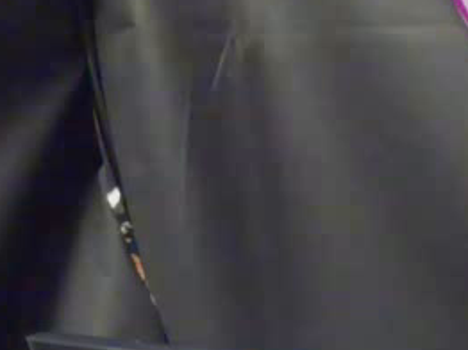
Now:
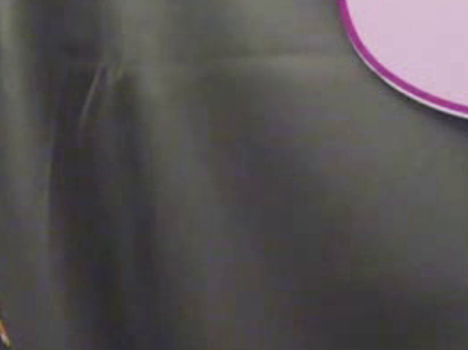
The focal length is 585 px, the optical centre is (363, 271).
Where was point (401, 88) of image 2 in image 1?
out of view
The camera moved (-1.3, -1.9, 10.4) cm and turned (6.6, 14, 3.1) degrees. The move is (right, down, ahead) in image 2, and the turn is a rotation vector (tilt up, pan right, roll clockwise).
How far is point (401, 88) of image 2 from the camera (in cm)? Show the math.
In image 1: out of view, so can't triangulate
Depth ≈ 28.7 cm
